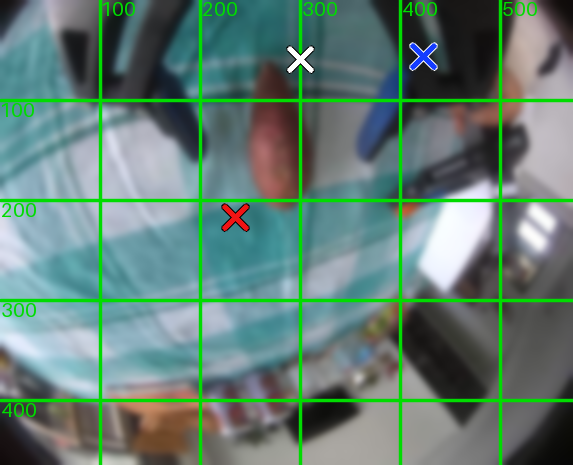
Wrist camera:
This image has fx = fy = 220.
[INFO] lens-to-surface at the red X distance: 167mm
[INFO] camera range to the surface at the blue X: 42mm
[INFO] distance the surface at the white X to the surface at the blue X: 101mm
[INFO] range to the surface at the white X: 119mm
